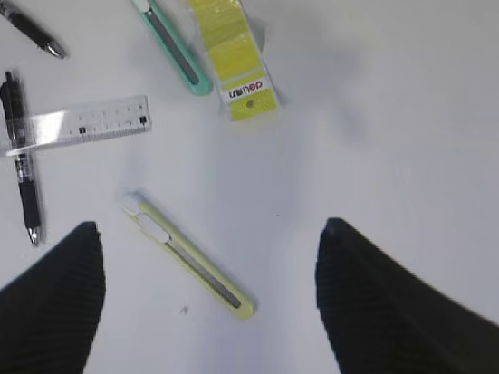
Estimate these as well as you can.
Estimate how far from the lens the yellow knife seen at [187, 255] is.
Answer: 33 cm.
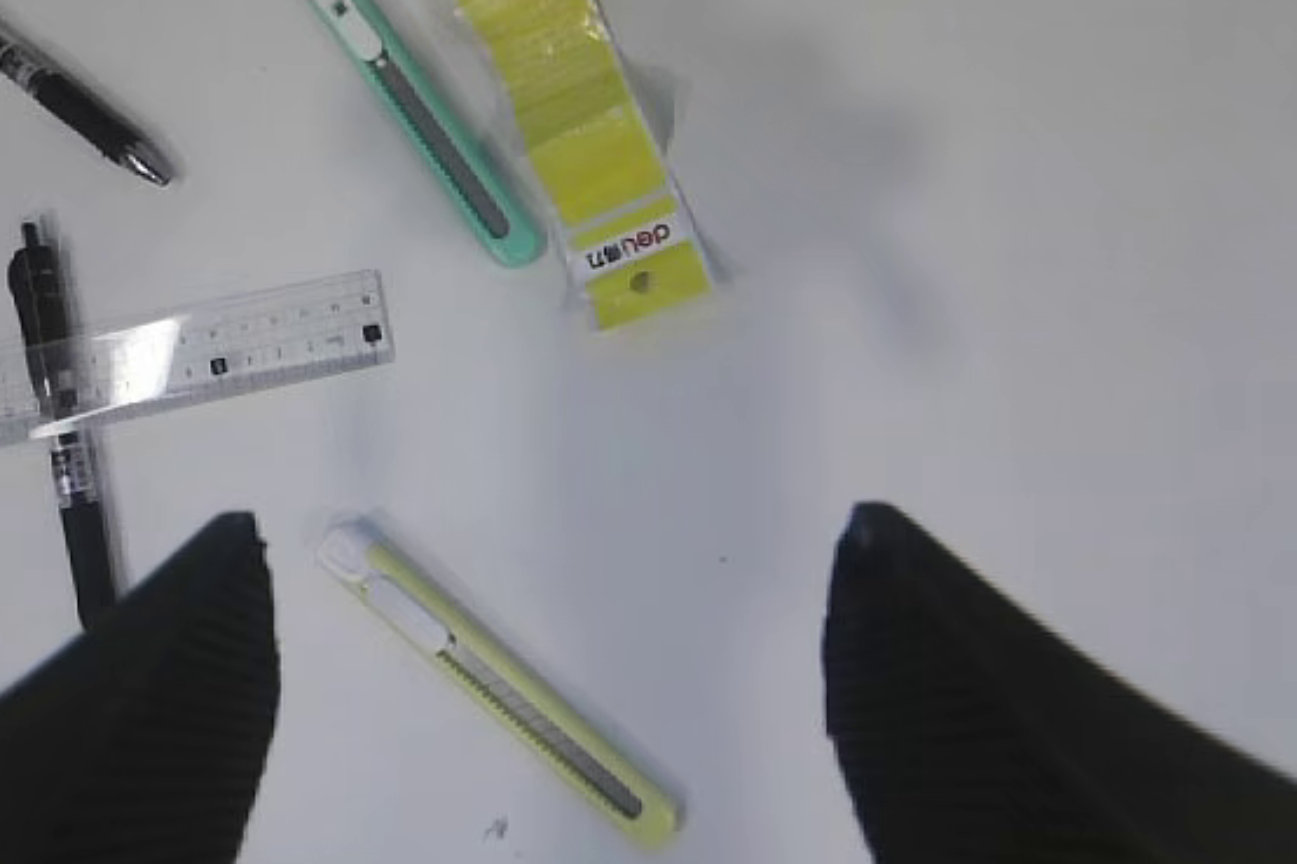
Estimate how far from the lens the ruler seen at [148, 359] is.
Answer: 37 cm.
